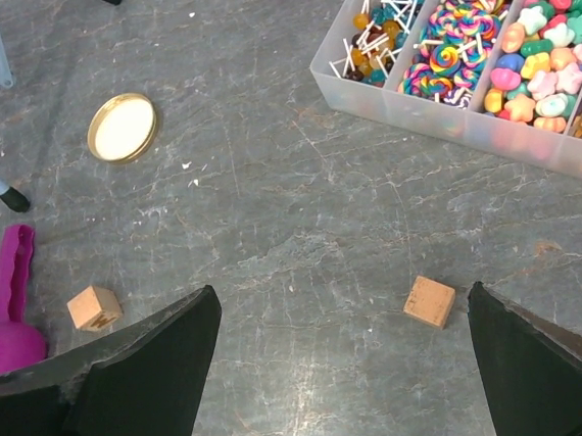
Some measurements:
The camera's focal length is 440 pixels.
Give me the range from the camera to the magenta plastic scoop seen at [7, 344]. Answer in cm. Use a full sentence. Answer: The magenta plastic scoop seen at [7, 344] appears at a camera distance of 39.5 centimetres.
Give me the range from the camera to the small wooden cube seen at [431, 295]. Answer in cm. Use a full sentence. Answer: The small wooden cube seen at [431, 295] appears at a camera distance of 32.9 centimetres.
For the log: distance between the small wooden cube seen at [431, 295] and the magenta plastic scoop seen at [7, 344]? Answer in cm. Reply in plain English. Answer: Straight-line distance, the small wooden cube seen at [431, 295] to the magenta plastic scoop seen at [7, 344]: 37.9 centimetres.
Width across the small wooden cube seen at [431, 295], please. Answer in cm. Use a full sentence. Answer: The span of the small wooden cube seen at [431, 295] from edge to edge is 3.1 centimetres.
